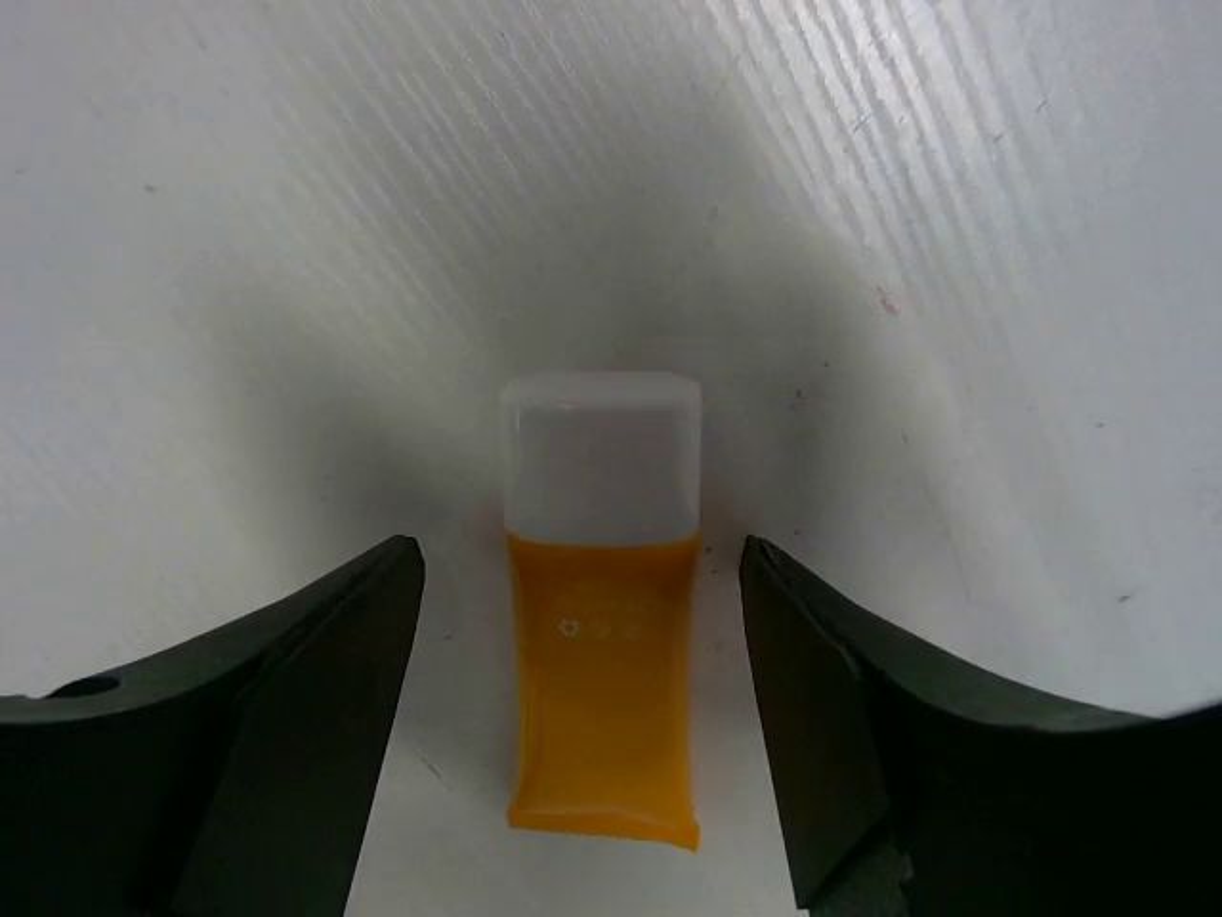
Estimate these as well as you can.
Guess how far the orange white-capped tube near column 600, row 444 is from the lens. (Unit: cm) ~12.5cm
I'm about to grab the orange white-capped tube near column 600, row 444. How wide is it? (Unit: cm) ~3.3cm
